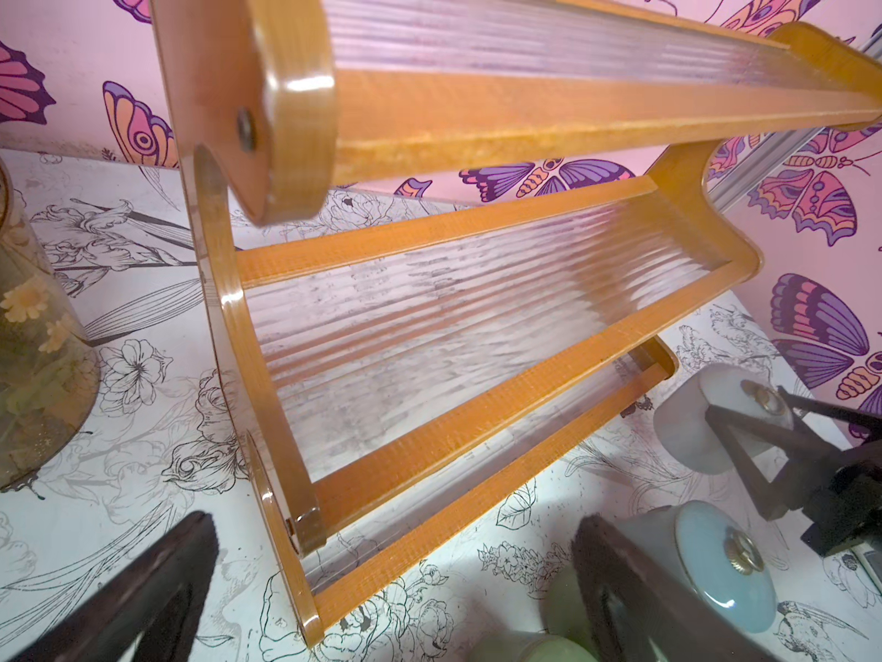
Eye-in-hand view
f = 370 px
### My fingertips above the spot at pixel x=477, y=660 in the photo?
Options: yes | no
yes

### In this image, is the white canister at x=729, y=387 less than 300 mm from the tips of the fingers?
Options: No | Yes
No

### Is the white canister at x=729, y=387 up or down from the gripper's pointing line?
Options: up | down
down

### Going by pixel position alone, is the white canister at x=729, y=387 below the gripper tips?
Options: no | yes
no

